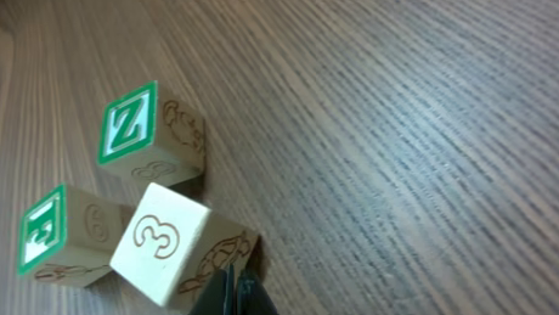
(1) Find how much deeper pixel (x=161, y=178) is than pixel (x=150, y=273) in this image. (Unit: millimeters) A rough figure will do. Spell it out.
Solution: Forty-four millimetres
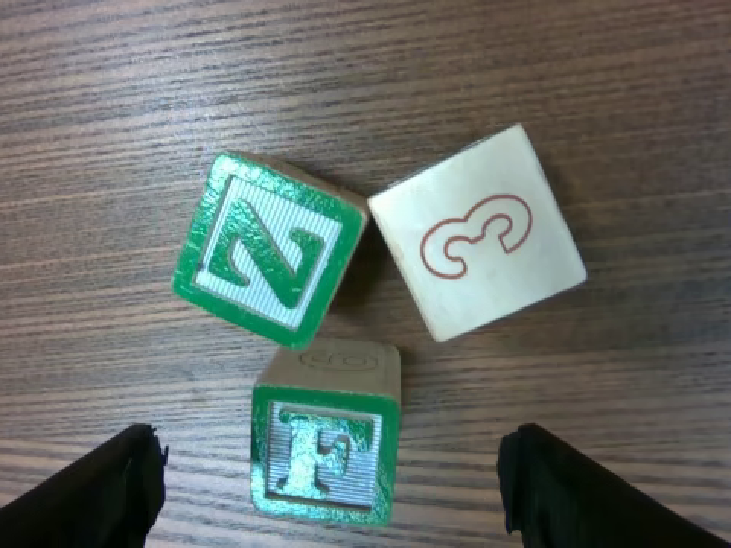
(2) Find how much deeper pixel (x=702, y=366) is than pixel (x=99, y=469) in this image. (Unit: millimeters) A rough figure will do. Spell it out.
Solution: Forty-eight millimetres
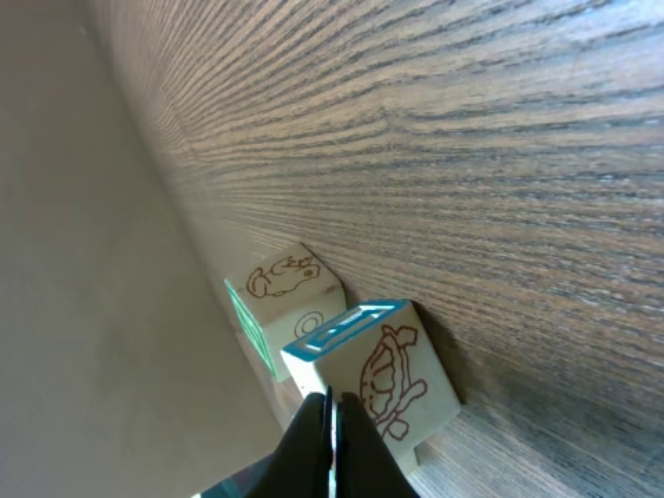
(3) Find how much deeper pixel (x=126, y=423) is than pixel (x=353, y=137) in this image. (Unit: millimeters) A rough figure will do. Spell it out.
Solution: Four hundred thirteen millimetres
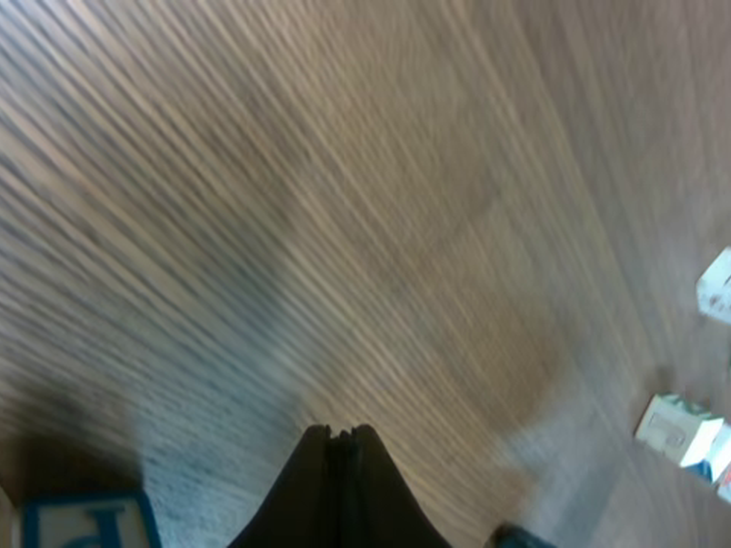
(4) Find how much deeper pixel (x=351, y=388) is than pixel (x=204, y=69) in this image. (Unit: millimeters) A rough figure will do. Spell it out.
Solution: Fifty-seven millimetres
